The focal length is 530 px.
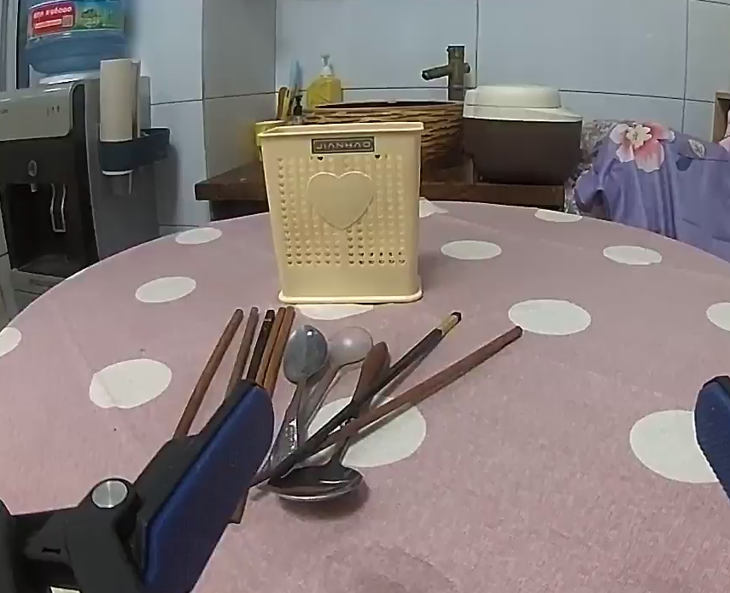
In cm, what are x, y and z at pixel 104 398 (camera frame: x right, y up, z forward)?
(-19.1, -7.6, 34.4)

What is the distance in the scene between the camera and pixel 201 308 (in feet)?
1.598

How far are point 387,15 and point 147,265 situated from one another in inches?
41.55

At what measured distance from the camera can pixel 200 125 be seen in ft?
3.723

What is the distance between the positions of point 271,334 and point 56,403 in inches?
7.27

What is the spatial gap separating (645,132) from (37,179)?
4.194 ft

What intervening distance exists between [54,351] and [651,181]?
93.8 cm

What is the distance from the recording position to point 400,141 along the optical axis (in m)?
0.417

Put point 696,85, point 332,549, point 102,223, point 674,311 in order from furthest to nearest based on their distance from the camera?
point 696,85
point 102,223
point 674,311
point 332,549

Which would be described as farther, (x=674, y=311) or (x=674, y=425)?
(x=674, y=311)

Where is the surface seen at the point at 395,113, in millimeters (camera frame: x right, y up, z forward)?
(53, 359, 996)

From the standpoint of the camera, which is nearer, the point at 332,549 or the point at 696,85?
the point at 332,549

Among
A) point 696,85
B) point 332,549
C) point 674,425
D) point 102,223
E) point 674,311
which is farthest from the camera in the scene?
point 696,85

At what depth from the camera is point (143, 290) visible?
53.3cm

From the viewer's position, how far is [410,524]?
9.19 inches

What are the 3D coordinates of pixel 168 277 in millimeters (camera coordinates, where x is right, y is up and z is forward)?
(-222, 16, 563)

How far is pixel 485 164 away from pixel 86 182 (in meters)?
0.825

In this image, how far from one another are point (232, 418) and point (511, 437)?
0.738 ft

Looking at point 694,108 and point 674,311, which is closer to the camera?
point 674,311

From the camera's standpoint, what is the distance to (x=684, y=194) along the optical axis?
82.1 centimetres

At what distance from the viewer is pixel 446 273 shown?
53.3 centimetres

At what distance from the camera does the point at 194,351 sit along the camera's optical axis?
0.408 m

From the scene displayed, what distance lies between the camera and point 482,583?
0.640ft
